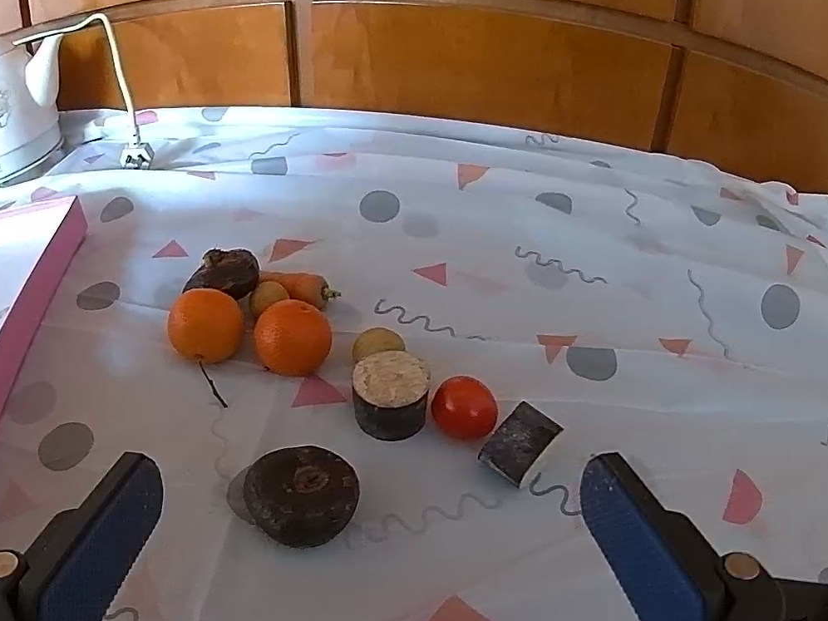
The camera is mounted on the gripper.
How broad is the red tomato-like fruit at x=462, y=405? 1.2 inches
Tell me how far into the scene the dark round fruit at x=300, y=495 sits, measured from the camera. 7.1 inches
How far from the camera would you say the red tomato-like fruit at x=462, y=405 is? 8.6 inches
